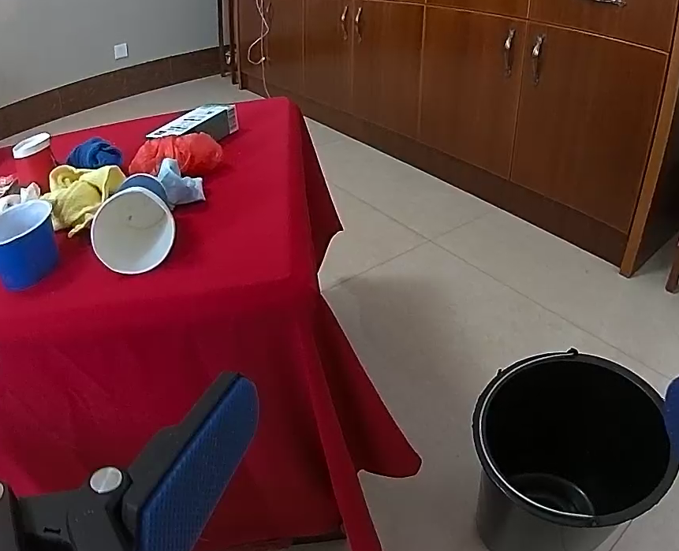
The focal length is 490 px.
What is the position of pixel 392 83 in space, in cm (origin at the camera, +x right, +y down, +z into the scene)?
(15.8, -64.1, 152.3)

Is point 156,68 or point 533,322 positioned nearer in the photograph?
point 533,322

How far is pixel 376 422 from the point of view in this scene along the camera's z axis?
0.468 m

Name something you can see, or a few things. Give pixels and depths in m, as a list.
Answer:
- empty black bucket (571, 458): 0.627 m
- wooden sideboard (480, 48): 1.166 m

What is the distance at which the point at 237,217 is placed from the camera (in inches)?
17.68

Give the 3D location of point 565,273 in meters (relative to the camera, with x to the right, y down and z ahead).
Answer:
(0.544, 0.001, 1.085)

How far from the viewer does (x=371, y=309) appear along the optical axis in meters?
1.038

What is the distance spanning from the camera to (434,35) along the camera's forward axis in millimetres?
1289

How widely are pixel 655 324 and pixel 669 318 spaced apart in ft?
0.146

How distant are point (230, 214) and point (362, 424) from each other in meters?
0.239

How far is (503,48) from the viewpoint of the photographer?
3.618ft

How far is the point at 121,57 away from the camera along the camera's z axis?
8.488 feet

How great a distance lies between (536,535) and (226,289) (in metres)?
0.408

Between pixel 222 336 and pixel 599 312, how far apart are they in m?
0.886

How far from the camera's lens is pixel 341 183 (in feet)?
5.075

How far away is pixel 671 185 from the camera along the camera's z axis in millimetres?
966

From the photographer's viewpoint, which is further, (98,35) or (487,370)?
(98,35)

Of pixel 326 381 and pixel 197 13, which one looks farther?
pixel 197 13
